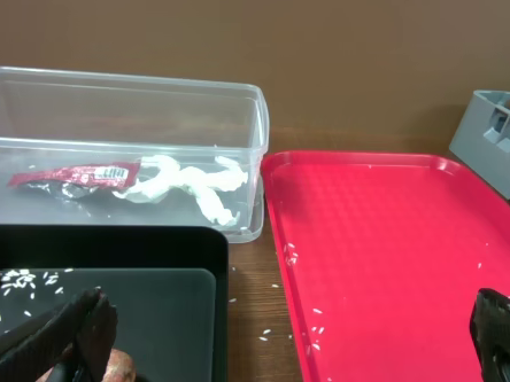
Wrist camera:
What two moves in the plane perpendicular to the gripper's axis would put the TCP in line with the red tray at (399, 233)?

right by 0.115 m, down by 0.162 m

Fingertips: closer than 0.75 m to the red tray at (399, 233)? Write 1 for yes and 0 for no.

1

